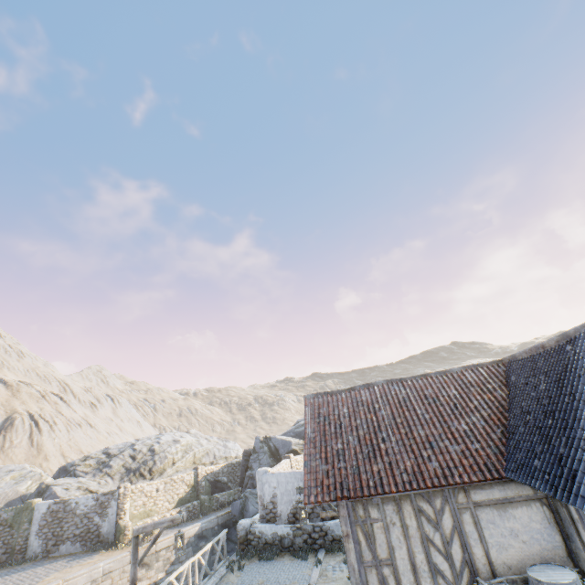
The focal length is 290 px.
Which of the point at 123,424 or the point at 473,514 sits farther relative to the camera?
the point at 123,424

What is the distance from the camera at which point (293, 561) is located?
471 inches

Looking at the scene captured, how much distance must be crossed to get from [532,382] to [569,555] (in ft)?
12.8

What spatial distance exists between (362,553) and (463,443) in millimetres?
4108

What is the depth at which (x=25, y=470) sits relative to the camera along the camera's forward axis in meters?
26.0

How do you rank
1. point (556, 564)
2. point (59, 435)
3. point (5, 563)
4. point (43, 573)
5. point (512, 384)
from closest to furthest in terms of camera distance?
1. point (556, 564)
2. point (512, 384)
3. point (43, 573)
4. point (5, 563)
5. point (59, 435)

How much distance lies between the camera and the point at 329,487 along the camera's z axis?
8.41 metres

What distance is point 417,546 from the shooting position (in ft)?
24.5

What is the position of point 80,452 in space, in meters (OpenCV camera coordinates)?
(-35.11, 26.62, 48.53)

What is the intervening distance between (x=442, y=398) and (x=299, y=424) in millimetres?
22212

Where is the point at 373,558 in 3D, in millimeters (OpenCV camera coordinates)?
(2096, 6880, 7578)

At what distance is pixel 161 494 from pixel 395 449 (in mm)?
20425

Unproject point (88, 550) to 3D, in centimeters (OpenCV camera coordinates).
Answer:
(-1268, 1603, 1816)

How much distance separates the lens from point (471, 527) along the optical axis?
739 cm

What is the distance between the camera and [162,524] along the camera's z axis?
351 inches

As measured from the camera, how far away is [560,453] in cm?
595

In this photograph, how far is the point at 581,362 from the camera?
6586 millimetres

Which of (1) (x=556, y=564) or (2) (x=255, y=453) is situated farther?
(2) (x=255, y=453)

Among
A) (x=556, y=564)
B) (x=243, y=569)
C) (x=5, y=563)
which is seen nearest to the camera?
(x=556, y=564)

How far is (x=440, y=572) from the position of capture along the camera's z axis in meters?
7.18

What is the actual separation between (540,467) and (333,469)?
16.9 feet

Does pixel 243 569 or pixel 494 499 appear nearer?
pixel 494 499

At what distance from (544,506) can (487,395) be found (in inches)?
127
